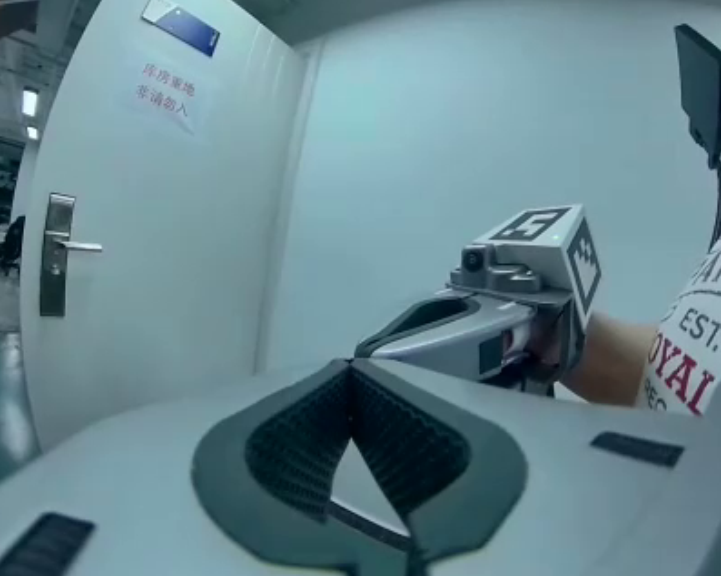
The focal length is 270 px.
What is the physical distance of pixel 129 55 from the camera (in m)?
0.475

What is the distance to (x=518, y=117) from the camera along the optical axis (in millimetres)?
744

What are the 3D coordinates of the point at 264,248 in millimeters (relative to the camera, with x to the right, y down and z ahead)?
(-435, -172, 1183)

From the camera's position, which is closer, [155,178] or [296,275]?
[155,178]

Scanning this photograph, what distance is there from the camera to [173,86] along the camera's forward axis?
0.633m

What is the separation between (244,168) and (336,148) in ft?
1.318

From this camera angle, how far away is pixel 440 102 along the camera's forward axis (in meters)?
0.850

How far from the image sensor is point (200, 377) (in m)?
1.035

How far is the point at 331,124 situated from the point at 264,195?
440 mm

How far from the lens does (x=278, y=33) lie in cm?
117.5

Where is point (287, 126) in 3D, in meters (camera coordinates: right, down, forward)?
(-0.345, -0.755, 1.111)

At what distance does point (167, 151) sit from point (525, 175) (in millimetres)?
1189

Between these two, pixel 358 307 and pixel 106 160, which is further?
pixel 358 307

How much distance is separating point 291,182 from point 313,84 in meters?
0.518

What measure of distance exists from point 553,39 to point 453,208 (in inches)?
30.74

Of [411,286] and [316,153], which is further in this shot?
[316,153]

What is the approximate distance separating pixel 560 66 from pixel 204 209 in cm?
141.1

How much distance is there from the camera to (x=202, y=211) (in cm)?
88.1

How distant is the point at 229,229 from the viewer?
100.1 centimetres

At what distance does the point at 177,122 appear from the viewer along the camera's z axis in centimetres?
69.4

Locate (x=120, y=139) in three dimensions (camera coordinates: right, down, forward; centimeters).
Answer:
(-72.2, -40.9, 56.4)
